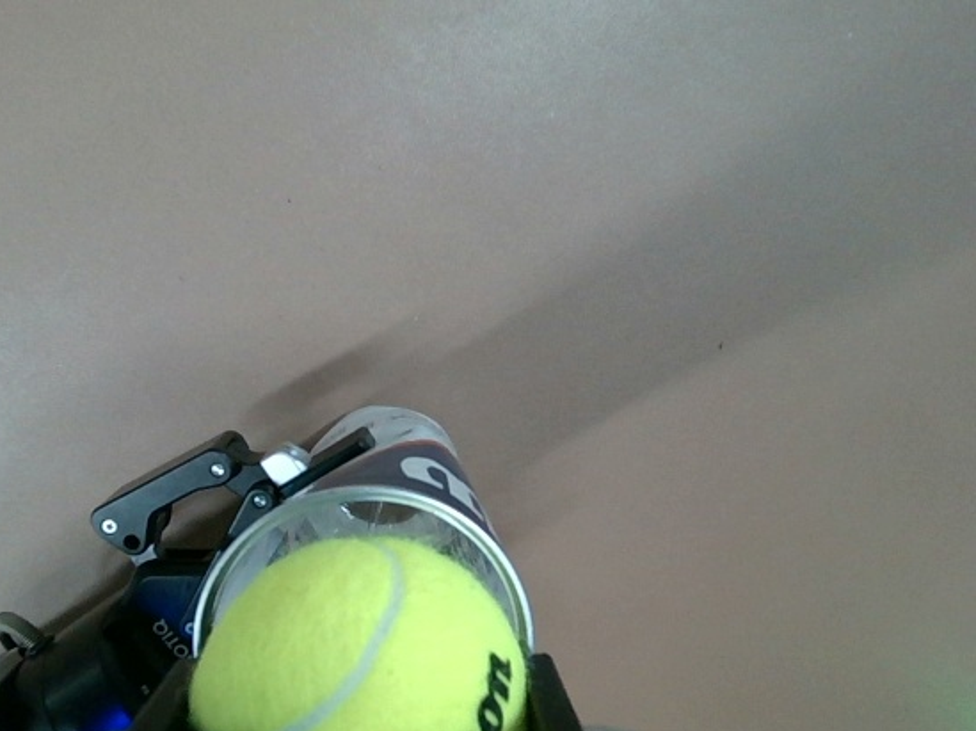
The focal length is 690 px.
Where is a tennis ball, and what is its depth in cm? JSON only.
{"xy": [358, 689], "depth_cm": 11.7}
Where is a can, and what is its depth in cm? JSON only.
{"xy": [409, 490], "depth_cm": 17.2}
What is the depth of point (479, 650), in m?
0.13
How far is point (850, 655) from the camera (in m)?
0.42
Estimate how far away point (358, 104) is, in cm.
30.8
